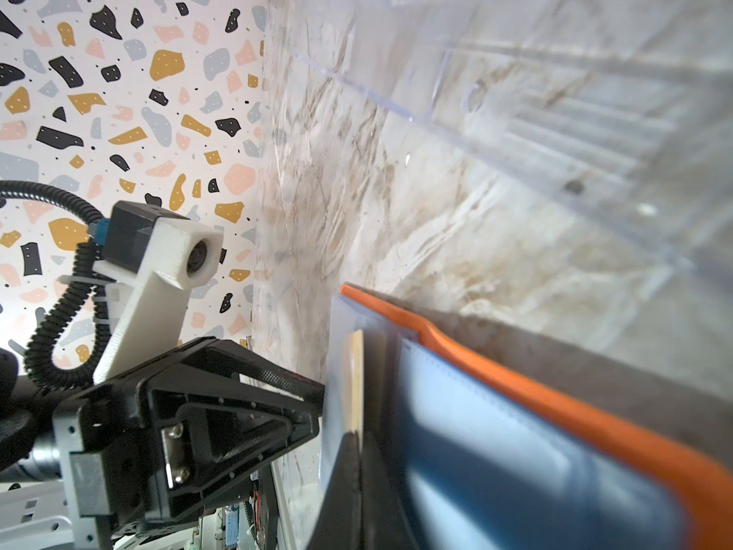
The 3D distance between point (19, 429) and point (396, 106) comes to 22.8 cm.
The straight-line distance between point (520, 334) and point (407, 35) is 10.8 cm.
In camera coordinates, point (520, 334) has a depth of 7.0 cm.
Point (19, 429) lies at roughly 14.9 cm from the camera.
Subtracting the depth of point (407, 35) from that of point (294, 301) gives 15.9 cm.
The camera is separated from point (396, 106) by 12.2 cm.
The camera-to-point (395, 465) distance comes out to 10.0 cm.
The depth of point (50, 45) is 47.4 cm.
